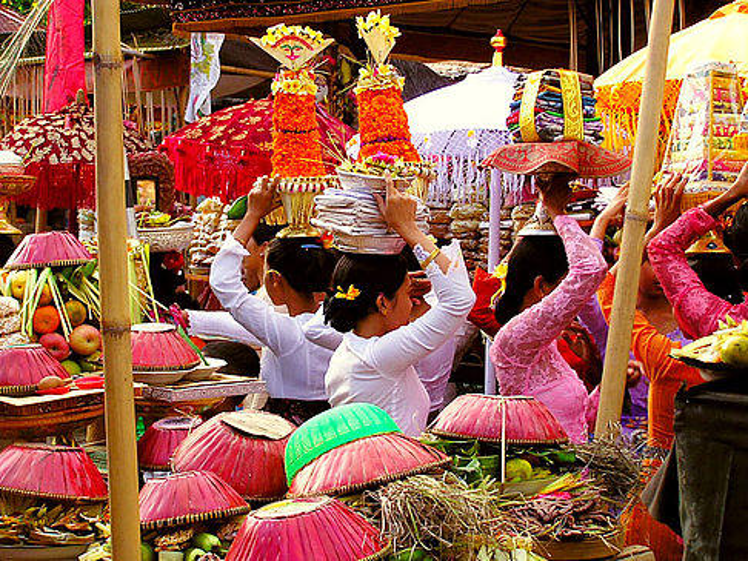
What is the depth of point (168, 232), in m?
5.377
